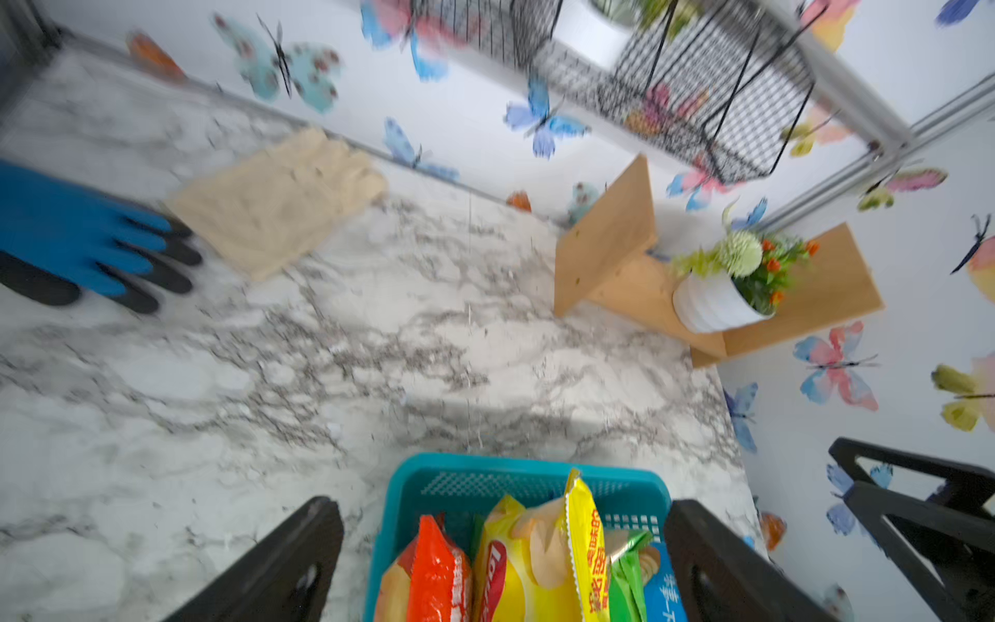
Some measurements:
[request] quick one: x, y, z of the potted plant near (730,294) from the camera in centimeters? axes x right, y down, z forward.
[reply] (35.9, -3.3, 54.8)
